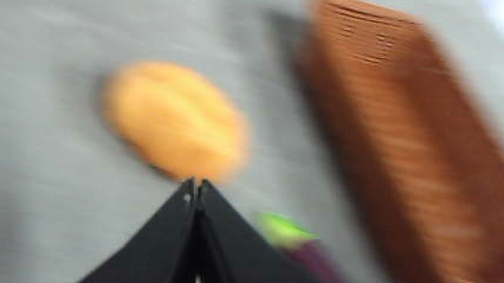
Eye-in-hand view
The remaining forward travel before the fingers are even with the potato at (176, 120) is 17.6 centimeters.
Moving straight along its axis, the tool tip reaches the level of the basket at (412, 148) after 34.7 centimeters.
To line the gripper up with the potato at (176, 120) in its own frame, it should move 1.1 centimeters to the left and 5.6 centimeters down.
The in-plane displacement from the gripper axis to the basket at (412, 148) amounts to 20.6 centimeters to the right and 16.1 centimeters down.
